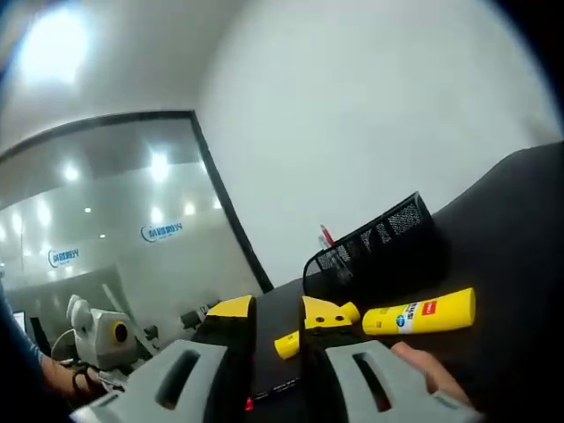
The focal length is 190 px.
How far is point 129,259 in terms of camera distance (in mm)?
694

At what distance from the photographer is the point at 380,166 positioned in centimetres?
52.5

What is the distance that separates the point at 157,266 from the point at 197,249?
0.246 metres

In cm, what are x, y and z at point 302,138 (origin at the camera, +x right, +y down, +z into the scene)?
(8.0, -28.7, 70.5)

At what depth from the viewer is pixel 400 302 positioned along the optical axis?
17.5 cm

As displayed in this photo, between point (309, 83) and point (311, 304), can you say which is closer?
point (311, 304)

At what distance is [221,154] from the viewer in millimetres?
1136

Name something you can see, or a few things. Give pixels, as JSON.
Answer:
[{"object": "holder", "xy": [376, 243]}]

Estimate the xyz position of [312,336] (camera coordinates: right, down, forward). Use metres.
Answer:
(0.013, 0.054, 0.068)

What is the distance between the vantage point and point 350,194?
61.9cm

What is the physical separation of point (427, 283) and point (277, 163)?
74.5 centimetres

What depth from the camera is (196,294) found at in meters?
0.821

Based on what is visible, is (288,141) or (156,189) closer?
(288,141)

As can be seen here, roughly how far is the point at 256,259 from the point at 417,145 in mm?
960

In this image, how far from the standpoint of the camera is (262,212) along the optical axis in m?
0.955

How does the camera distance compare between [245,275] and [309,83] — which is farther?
[245,275]

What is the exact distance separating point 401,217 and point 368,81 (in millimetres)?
501

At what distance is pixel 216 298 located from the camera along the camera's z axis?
86.4 centimetres
